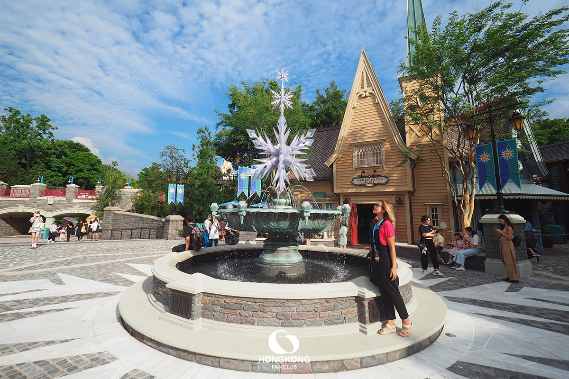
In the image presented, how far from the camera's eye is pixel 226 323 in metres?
3.62

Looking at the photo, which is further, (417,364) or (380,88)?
(380,88)

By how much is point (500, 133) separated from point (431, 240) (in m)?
11.3

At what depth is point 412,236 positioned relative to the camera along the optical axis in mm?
15055

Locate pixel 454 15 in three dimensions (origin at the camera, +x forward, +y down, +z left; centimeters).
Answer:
(1206, -902, -882)

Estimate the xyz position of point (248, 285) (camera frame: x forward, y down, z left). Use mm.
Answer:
(3713, 1534, 579)

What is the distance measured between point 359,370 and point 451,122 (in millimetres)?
16613

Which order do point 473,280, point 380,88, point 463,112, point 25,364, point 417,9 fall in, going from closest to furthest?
point 25,364, point 473,280, point 463,112, point 380,88, point 417,9

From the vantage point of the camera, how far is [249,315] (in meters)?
3.60

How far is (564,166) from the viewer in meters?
18.4

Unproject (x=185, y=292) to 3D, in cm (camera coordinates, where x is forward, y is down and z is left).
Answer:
(376, 167, 161)

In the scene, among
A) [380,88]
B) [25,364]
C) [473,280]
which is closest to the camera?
[25,364]

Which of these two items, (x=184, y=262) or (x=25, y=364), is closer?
(x=25, y=364)

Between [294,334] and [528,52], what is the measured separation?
15.9m

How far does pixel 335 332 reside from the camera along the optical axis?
3572mm

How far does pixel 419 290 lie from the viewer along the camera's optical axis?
5.73 metres

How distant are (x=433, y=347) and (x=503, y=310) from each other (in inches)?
112

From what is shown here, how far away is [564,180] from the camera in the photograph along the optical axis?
1828 centimetres

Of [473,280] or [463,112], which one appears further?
[463,112]

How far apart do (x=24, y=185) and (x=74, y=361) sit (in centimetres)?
3851

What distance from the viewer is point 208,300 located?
12.2ft

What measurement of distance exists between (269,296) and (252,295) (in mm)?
258

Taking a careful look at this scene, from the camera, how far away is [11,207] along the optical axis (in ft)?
90.7
